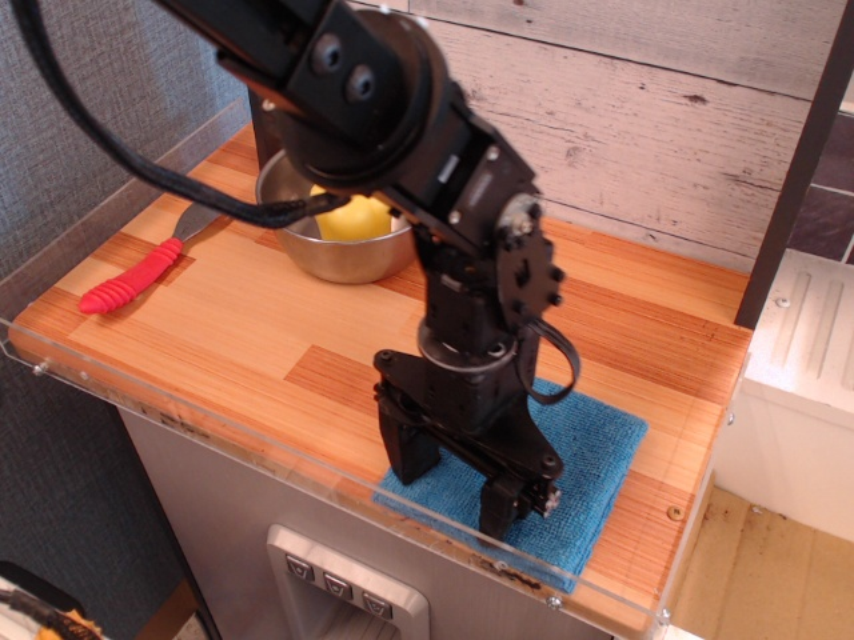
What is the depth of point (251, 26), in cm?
17.0
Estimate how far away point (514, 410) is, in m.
0.36
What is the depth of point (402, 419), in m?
0.38
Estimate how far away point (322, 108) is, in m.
0.19
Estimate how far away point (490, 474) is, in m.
0.36
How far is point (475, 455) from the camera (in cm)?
35.9
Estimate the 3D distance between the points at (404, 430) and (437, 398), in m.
0.04
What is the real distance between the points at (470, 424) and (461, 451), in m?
0.03
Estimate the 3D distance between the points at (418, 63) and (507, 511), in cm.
20.7
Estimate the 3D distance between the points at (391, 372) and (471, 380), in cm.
6.0
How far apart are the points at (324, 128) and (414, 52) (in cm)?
3.2
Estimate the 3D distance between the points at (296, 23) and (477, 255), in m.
0.14
